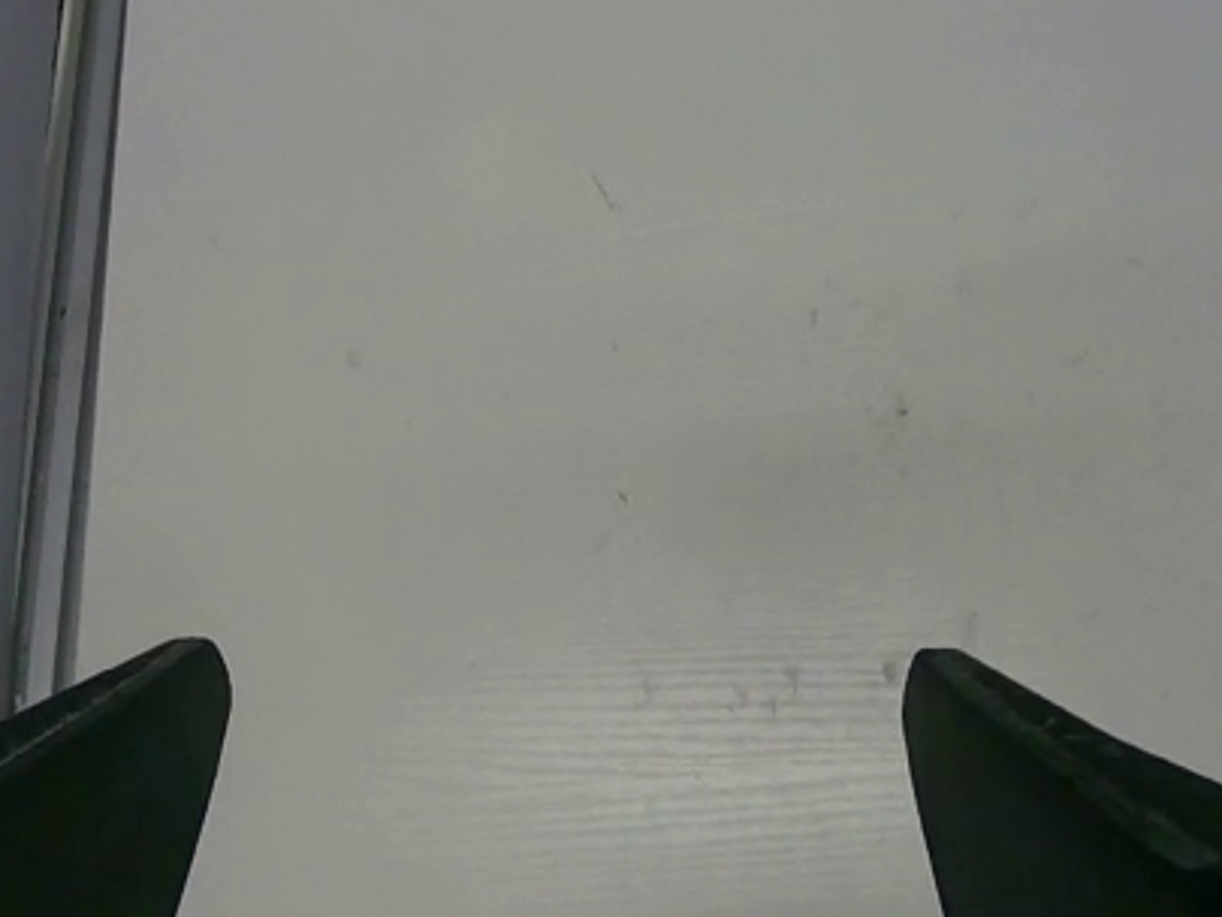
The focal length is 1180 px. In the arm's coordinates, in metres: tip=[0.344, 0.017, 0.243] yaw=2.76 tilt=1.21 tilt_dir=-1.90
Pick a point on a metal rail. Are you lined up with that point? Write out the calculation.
Metal rail: at (61, 276)
Spot straight below the gripper: (692, 817)
Offset right in the image ~ -0.249 m
Offset up in the image ~ 0.212 m
Image right, in the arm's axes = (cos(yaw), sin(yaw)) = (cos(2.76), sin(2.76)) = (-0.928, 0.372)
Image up, in the arm's axes = (-sin(yaw), cos(yaw)) = (-0.372, -0.928)
Move = offset right * image right + offset up * image up = -0.249 * (-0.928, 0.372) + 0.212 * (-0.372, -0.928) = (0.152, -0.289) m
Target = tip + move = (0.344, 0.017) + (0.152, -0.289) = (0.496, -0.272) m
Length of the move = sqrt(0.152**2 + (-0.289)**2) = 0.327 m
Lined up (within 0.02 m)? 0.327 >= 0.02, so no
